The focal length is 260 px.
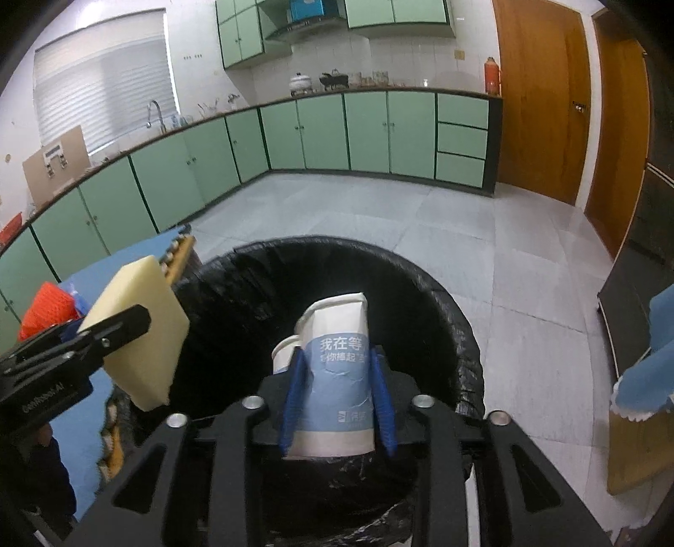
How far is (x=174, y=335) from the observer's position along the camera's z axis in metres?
0.173

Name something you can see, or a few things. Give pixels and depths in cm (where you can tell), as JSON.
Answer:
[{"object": "blue cloth", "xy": [657, 362]}, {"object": "foam block", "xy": [163, 336], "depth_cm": 15.8}]

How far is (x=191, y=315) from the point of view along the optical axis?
273 millimetres

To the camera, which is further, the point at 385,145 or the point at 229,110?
the point at 229,110

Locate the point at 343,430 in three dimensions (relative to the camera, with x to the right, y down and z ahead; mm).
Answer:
(2, 56, 90)

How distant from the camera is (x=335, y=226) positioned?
4.718 ft

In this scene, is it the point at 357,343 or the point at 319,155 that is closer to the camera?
the point at 357,343

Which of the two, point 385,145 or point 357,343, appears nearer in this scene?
point 357,343

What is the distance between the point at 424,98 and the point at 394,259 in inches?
70.19

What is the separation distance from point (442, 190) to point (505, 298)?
3.750 feet

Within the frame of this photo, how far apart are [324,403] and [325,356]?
21 mm

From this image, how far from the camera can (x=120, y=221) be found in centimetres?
128.7

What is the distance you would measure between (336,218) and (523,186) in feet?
5.952

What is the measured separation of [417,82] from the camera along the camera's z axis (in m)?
1.688

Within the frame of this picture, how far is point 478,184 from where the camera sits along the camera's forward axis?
1605mm

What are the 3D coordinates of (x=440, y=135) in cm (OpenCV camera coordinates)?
(73.6, -108.3, 151.5)

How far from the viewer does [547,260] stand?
1.041m

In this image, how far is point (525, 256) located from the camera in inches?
42.65
